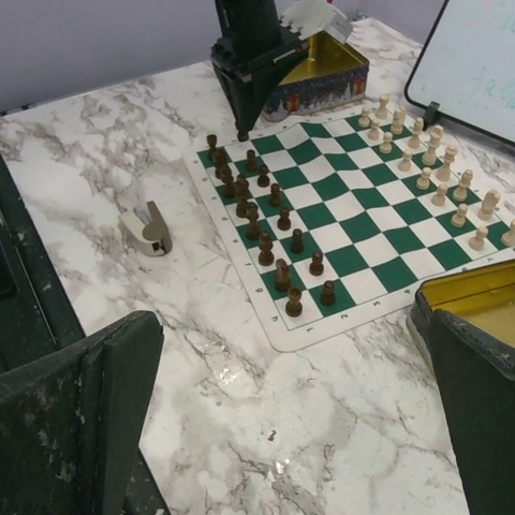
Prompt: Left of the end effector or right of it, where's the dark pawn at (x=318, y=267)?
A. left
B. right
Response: B.

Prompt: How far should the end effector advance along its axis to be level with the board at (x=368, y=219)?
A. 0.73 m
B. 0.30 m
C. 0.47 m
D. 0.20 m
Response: B.

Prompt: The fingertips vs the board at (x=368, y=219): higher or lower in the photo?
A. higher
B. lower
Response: B.

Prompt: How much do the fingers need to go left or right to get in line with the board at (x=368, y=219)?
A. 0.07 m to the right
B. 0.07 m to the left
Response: A.

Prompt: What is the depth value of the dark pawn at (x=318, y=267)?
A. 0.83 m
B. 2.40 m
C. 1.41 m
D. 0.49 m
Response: D.

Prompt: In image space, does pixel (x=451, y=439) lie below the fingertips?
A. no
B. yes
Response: B.

